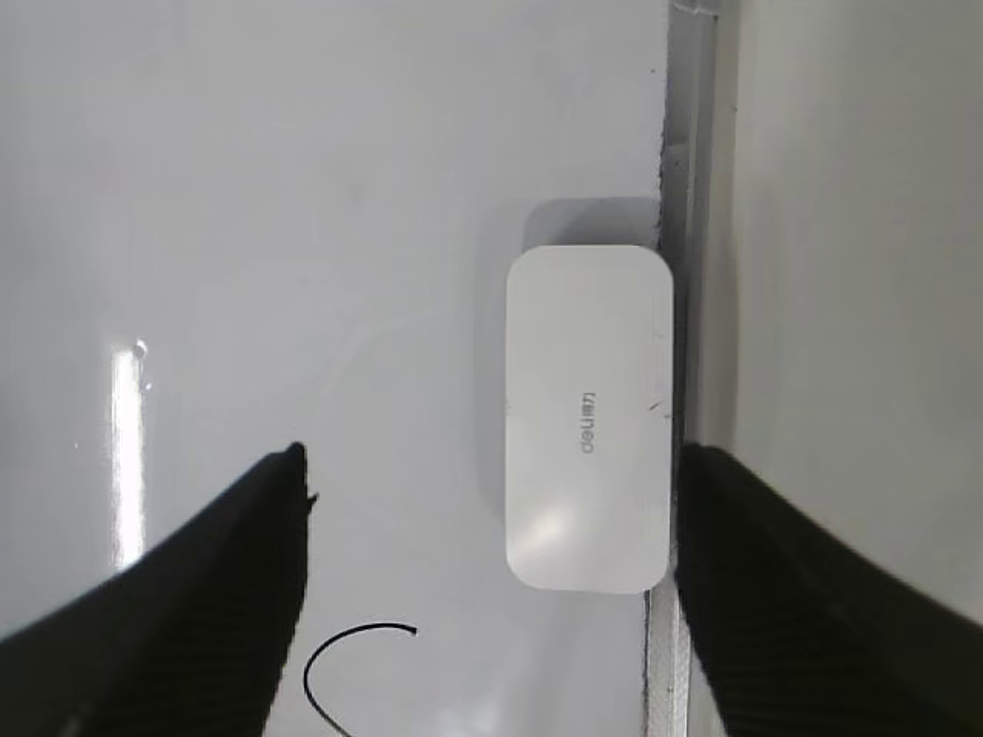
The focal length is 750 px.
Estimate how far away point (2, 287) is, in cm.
32.9
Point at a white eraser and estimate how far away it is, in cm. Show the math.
Location: (589, 323)
Opposite edges: (589, 246), (589, 590)
Span in pixels = 590 - 246 = 344 px
Physical span ≈ 12.9 cm
Distance from the camera = focal length * physical span / span in pixels = 750 * 12.9 / 344 = 28.1 cm
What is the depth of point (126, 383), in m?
0.325
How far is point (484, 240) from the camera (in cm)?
30.5
